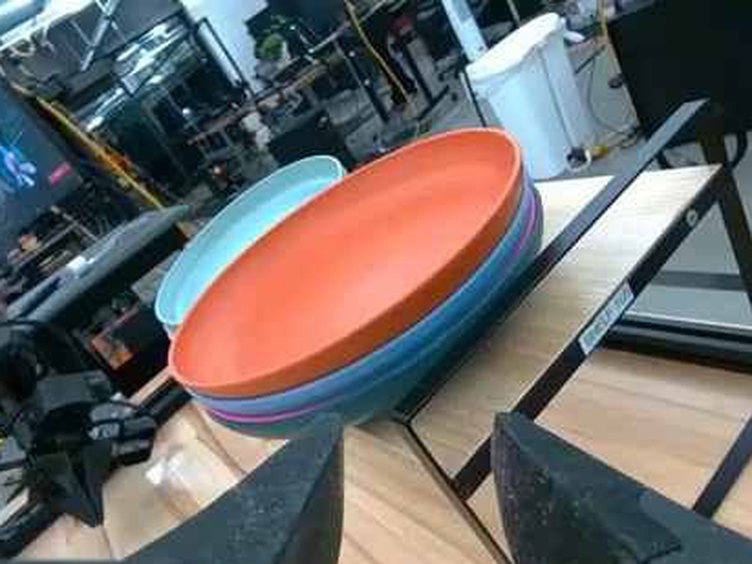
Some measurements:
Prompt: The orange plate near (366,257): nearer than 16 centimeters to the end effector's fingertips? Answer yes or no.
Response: no

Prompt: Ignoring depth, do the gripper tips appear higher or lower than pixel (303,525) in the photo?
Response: higher

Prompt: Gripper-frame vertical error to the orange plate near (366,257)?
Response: down: 2.6 centimeters

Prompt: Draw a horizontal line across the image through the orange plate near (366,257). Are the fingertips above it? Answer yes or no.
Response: no

